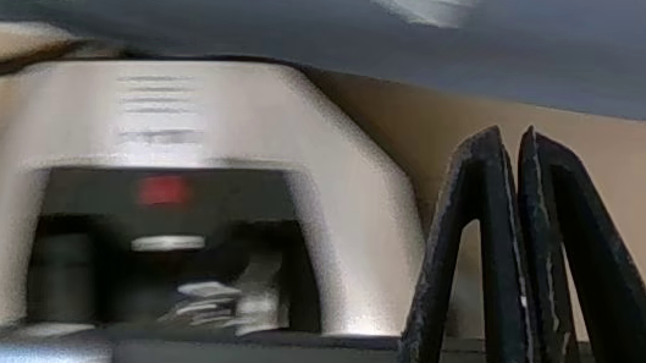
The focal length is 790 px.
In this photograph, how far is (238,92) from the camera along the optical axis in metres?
0.746

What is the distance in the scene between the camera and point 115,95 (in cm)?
78.3

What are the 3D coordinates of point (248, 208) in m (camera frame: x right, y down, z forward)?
(-0.066, 0.024, 0.743)

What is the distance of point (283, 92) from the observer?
2.414 feet

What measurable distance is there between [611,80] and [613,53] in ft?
0.144

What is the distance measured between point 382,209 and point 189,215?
0.589 ft

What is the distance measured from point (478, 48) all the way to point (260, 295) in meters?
0.425

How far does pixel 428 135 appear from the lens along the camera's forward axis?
0.797 metres

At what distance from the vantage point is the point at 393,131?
0.804 m

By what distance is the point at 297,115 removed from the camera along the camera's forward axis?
0.732m

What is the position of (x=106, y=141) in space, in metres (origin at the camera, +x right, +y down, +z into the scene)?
(-0.201, -0.039, 0.779)

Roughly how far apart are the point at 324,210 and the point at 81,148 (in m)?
0.245

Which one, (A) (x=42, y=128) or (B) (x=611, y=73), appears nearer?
(B) (x=611, y=73)

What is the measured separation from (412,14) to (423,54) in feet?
0.190

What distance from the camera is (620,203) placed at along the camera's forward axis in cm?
89.0

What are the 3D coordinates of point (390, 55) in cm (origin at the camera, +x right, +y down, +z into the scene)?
(3.9, -7.3, 45.2)

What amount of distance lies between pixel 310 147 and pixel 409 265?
0.151 meters

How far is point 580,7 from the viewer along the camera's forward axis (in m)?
0.364

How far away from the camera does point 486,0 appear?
37.4 cm
